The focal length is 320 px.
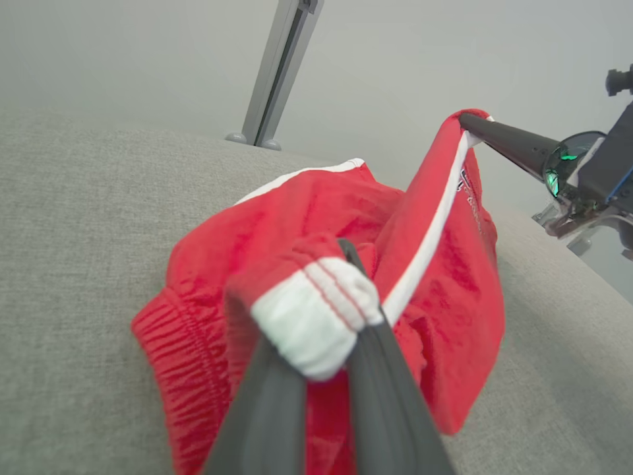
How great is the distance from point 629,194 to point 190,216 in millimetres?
263

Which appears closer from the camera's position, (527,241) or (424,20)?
(527,241)

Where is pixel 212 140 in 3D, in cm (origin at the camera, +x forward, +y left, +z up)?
(29.8, 9.5, 8.9)

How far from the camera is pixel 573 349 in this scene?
0.28m

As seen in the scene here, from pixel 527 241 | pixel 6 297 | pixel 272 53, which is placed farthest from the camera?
pixel 272 53

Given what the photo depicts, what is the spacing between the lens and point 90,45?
1.473 feet

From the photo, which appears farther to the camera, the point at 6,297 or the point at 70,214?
the point at 70,214

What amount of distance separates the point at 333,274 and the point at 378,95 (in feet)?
2.10

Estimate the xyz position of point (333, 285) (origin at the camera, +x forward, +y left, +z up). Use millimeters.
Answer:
(68, -4, -10)

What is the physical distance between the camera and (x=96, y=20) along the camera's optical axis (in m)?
0.43

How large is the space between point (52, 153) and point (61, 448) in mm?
175

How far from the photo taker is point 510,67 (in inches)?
25.87

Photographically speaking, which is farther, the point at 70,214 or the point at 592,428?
the point at 592,428

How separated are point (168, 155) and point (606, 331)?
48.6cm

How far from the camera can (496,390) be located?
0.20 meters

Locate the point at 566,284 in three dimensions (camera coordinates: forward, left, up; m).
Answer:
(0.394, -0.322, -0.061)

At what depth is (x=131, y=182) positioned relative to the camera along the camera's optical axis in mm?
207

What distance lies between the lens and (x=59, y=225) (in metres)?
0.16

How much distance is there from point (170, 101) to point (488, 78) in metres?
0.64

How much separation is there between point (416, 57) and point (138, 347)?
65.1 centimetres

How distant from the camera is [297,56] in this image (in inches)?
21.21

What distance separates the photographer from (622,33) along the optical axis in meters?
0.66

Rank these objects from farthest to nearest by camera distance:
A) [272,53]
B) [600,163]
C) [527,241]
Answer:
[272,53]
[527,241]
[600,163]
